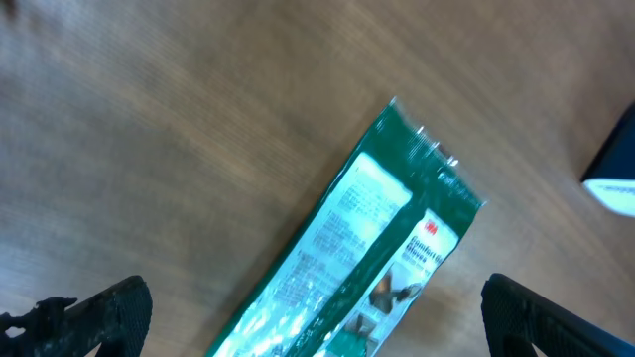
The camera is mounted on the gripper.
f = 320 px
Determine how far the end effector tips are from the green packet near (384, 227). (Unit: cm)
about 14.7 cm
